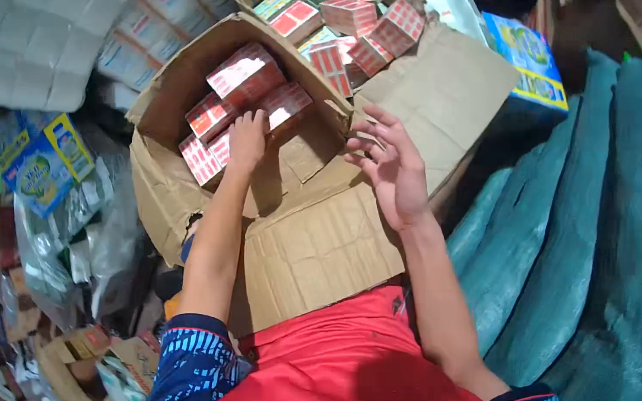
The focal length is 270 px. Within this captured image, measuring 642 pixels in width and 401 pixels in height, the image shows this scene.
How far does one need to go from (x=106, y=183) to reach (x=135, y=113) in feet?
1.121

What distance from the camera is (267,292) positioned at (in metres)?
0.361

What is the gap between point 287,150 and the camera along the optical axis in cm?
65.5

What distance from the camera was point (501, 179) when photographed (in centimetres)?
65.5

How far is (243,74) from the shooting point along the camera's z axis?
0.469m

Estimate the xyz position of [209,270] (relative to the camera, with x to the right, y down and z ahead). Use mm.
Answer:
(-133, 82, 291)

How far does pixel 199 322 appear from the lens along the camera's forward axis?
286 mm

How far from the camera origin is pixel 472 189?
27.98 inches

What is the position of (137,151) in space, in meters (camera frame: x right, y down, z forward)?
(-0.388, -0.112, 0.462)

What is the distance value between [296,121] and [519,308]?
621mm

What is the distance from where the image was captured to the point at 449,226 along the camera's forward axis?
0.720 metres

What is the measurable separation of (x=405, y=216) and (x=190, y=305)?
0.274 m

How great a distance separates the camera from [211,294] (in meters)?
0.281

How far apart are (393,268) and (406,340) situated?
10.8cm

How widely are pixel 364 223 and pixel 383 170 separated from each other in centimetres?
8.3

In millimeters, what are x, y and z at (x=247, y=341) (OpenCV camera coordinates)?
(-115, 223, 367)

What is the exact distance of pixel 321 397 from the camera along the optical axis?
8.81 inches
